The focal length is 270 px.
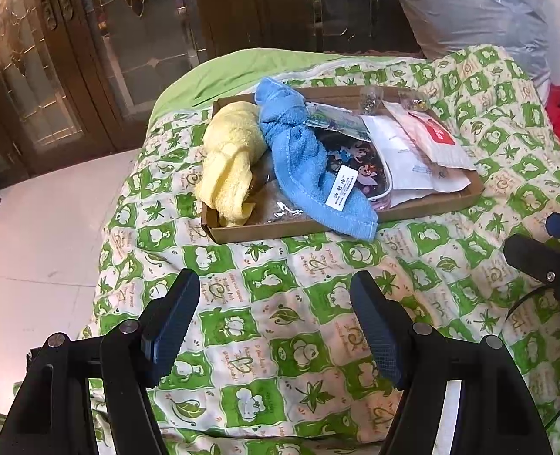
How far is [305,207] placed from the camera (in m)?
0.224

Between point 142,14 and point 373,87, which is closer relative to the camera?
point 373,87

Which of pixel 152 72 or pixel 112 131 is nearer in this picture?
pixel 152 72

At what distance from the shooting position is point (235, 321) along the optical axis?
0.205 m

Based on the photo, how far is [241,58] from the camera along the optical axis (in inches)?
16.06

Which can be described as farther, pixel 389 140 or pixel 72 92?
pixel 72 92

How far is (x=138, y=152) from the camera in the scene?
116.8 centimetres

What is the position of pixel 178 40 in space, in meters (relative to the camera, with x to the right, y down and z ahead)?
(-0.414, -0.755, 0.840)

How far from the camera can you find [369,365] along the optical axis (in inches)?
7.18

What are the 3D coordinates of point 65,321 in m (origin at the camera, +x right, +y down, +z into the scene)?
(-0.704, 0.328, 0.640)

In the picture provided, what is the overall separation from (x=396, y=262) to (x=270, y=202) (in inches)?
5.09

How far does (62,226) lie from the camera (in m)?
0.895

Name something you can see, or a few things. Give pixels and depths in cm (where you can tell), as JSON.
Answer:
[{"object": "red label", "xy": [434, 139], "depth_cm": 24.5}, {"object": "green patterned quilt", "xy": [278, 317], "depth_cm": 20.9}, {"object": "blue towel", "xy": [304, 169], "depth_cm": 24.2}, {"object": "dark cartoon pouch", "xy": [354, 165]}, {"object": "shallow cardboard tray", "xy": [299, 228], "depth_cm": 24.3}, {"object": "yellow towel", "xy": [230, 160], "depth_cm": 21.1}]

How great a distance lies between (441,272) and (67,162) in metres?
1.735

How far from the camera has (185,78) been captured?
1.414 feet

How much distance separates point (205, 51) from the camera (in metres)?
0.898

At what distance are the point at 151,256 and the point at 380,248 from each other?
0.215 m

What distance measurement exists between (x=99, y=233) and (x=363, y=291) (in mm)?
1050
